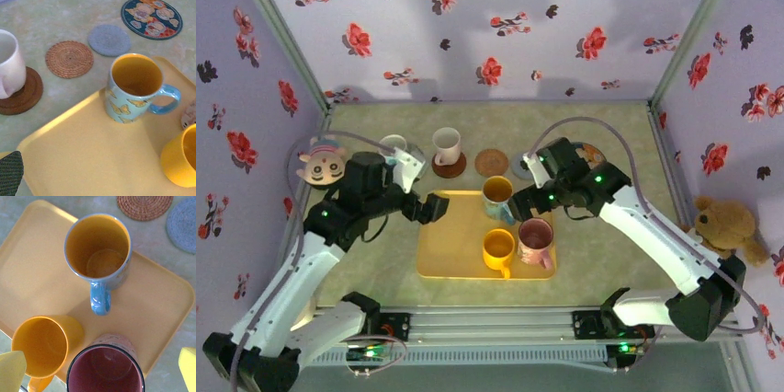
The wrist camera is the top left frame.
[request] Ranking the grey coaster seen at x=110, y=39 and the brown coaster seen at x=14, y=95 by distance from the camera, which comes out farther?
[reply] The grey coaster
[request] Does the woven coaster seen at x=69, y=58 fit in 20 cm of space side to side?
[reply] Yes
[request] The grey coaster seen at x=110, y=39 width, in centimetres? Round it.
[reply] 11 cm
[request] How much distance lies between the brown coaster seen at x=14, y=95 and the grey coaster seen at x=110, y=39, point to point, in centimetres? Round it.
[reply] 26 cm
